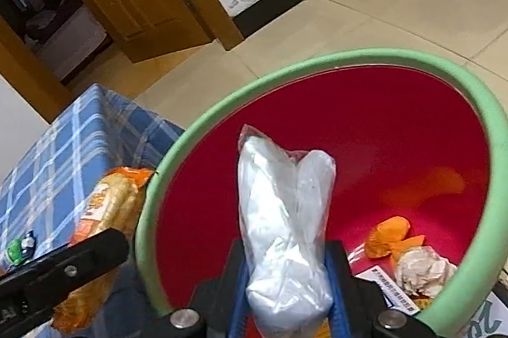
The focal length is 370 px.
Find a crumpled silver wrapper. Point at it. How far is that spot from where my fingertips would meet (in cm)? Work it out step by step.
Where the fingertips would meet: at (288, 259), depth ≈ 12.9 cm
Crumpled silver wrapper: at (284, 228), depth ≈ 10.9 cm
Ahead = object depth - fingertip depth = 10.9 - 12.9 = -2.0 cm
Right of the fingertips ≈ -0.1 cm
Down from the fingertips ≈ -1.6 cm
Total distance = sqrt(ahead^2 + right^2 + down^2) = sqrt((-2.0)^2 + (-0.1)^2 + (-1.6)^2) = 2.6 cm
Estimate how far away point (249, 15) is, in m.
1.610
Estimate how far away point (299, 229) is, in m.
0.109
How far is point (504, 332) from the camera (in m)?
0.289
